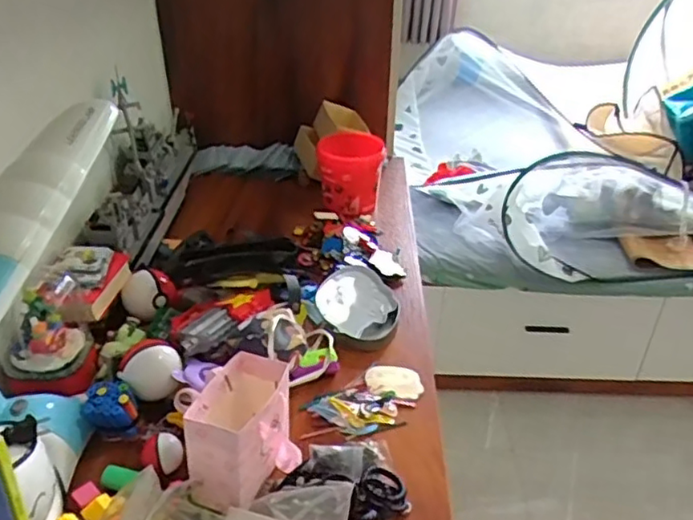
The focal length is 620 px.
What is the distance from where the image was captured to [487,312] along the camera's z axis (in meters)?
1.741

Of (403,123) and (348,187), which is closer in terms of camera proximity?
(348,187)

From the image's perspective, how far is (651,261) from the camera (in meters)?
1.644

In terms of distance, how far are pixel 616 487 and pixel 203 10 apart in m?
1.864

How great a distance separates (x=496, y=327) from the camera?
69.56 inches

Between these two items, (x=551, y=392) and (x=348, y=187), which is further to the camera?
(x=551, y=392)

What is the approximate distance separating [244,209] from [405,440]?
69.9 cm

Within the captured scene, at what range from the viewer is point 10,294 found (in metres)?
0.400

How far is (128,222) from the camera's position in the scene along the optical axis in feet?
3.354

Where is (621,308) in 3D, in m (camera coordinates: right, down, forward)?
(0.737, 0.130, 1.674)

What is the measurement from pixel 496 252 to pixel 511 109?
3.018ft

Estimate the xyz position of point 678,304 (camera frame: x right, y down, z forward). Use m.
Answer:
(0.873, 0.117, 1.640)

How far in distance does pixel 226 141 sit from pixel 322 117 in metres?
0.289

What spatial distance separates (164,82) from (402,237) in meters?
0.675

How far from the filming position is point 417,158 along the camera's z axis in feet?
7.383

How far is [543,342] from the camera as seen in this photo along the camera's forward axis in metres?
1.789

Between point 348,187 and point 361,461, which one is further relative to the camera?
point 348,187

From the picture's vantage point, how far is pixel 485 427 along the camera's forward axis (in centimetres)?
185.4

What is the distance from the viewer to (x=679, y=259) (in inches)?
65.00

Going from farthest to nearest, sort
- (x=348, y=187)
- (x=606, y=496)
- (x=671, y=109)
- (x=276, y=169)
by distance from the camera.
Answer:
(x=606, y=496), (x=671, y=109), (x=276, y=169), (x=348, y=187)

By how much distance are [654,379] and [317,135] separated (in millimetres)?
1245

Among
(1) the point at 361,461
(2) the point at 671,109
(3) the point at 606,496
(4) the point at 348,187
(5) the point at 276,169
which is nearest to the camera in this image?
(1) the point at 361,461

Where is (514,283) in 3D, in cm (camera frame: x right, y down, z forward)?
(44.5, 6.3, 165.4)
